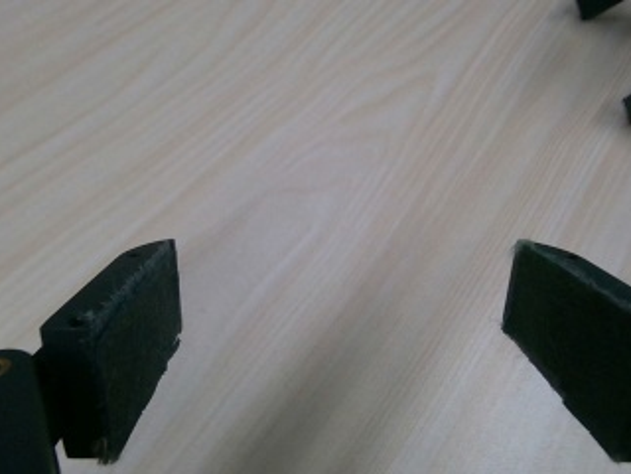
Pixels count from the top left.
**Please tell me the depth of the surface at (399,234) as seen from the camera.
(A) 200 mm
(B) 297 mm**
A

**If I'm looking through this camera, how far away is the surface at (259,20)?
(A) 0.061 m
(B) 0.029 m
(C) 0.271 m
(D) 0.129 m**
C

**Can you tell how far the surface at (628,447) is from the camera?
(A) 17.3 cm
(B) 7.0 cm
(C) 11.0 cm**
B

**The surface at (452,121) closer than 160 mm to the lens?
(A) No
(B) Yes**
A

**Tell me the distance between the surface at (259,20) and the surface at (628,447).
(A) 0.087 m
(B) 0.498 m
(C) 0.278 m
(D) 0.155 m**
C

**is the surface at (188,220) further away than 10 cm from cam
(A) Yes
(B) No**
A

